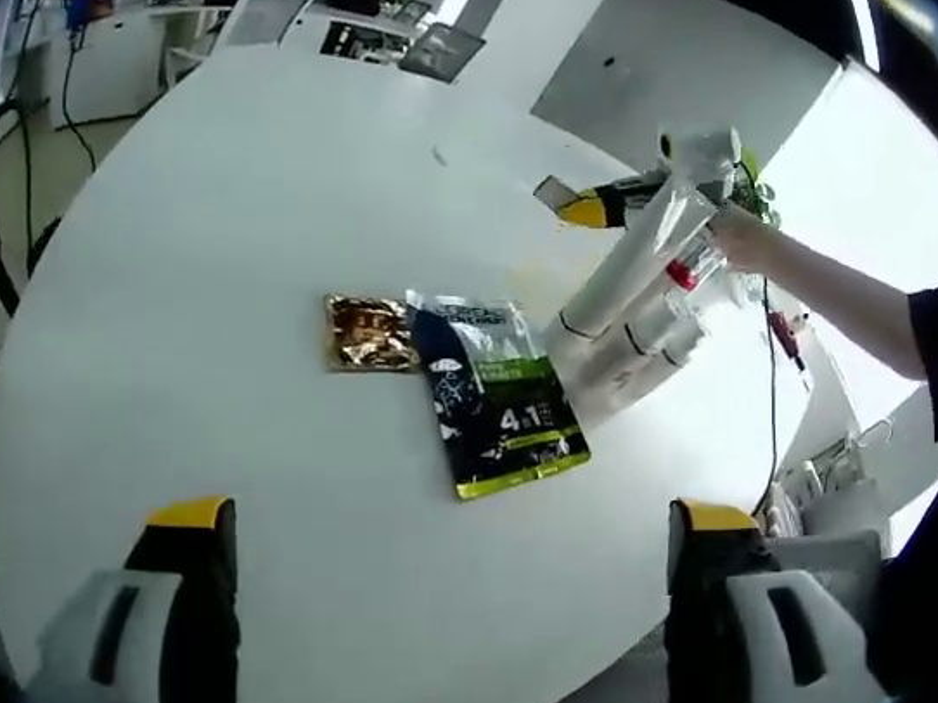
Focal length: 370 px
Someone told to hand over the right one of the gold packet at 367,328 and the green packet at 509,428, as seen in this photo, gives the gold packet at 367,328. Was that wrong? Yes
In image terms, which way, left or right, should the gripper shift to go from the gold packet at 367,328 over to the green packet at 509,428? Right
